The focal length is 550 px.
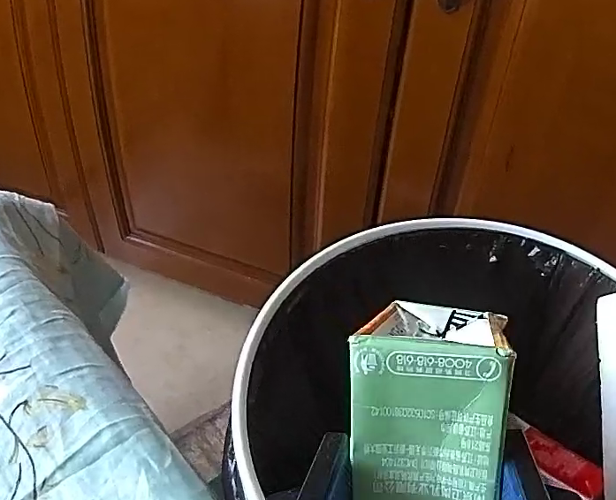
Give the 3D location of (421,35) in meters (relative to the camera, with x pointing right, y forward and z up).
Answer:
(0.092, 0.451, 0.192)

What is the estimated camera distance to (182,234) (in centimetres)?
76.1

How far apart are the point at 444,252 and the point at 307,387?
0.293ft

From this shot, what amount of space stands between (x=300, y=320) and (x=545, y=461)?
0.498 feet

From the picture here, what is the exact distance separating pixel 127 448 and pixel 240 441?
0.057 metres

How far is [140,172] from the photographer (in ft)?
2.359

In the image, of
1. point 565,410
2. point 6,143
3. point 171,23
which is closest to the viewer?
point 565,410

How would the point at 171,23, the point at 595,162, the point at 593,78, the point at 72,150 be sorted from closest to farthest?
1. the point at 593,78
2. the point at 595,162
3. the point at 171,23
4. the point at 72,150

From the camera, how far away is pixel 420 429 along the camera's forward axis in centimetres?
10.0

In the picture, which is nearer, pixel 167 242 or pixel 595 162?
pixel 595 162

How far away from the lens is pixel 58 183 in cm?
80.8

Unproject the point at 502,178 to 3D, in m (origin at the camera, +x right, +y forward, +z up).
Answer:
(0.187, 0.508, 0.073)

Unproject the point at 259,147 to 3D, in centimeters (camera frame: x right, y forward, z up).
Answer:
(-5.6, 60.5, 11.4)

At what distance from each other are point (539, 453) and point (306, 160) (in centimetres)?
41.2

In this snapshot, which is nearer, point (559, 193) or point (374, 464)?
point (374, 464)

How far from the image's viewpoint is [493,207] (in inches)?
20.95

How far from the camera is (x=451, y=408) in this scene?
98 millimetres

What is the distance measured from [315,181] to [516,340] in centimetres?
37.0

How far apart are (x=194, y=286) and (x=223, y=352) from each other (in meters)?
0.114

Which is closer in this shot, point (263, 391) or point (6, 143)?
point (263, 391)

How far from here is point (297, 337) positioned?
8.66 inches

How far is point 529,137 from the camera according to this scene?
0.468 meters

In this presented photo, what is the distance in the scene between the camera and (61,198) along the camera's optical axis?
2.719ft
